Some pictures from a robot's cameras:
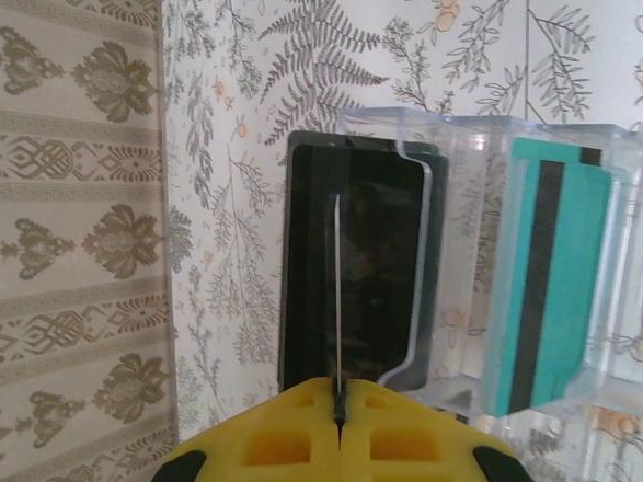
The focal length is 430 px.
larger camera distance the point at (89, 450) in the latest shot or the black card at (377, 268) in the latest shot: the point at (89, 450) in the latest shot
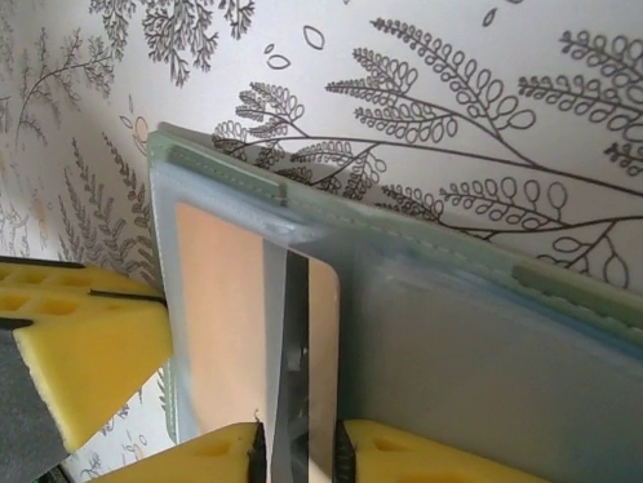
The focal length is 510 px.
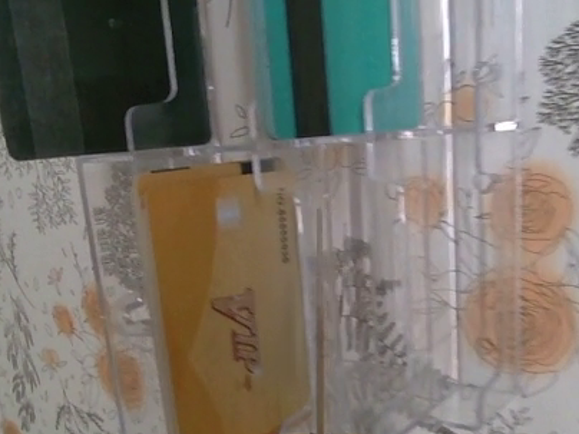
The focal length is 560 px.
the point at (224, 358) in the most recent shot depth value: 17.0 cm
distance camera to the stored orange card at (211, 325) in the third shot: 16.6 cm
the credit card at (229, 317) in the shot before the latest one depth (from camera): 11.7 cm
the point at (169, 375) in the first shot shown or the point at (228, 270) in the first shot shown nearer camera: the point at (228, 270) in the first shot shown
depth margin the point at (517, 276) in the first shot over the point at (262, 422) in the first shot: 6.0 cm
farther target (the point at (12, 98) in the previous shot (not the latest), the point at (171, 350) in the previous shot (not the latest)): the point at (12, 98) in the previous shot (not the latest)
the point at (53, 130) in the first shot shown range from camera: 34.7 cm
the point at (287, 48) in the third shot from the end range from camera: 28.1 cm
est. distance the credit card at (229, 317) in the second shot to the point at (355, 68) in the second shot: 6.4 cm
